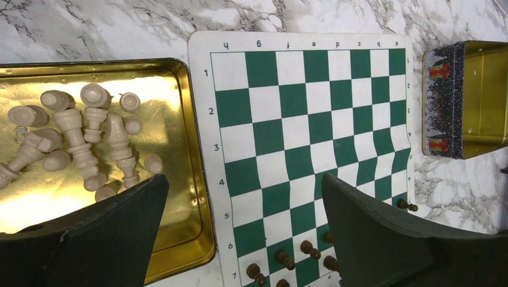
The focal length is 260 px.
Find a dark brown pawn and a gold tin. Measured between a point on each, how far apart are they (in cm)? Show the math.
Dark brown pawn: at (283, 259), depth ≈ 30.2 cm
Gold tin: at (47, 194), depth ≈ 20.4 cm
Difference across the image ≈ 21.9 cm
Depth difference = 30.2 - 20.4 = 9.8 cm
Distance = √(difference across the image² + depth difference²) = √(21.9² + 9.8²) = 24.0 cm
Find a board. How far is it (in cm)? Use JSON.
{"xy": [304, 98], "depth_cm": 30.7}
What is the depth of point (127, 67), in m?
0.21
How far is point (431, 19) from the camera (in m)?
0.40
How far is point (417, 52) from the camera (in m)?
0.39
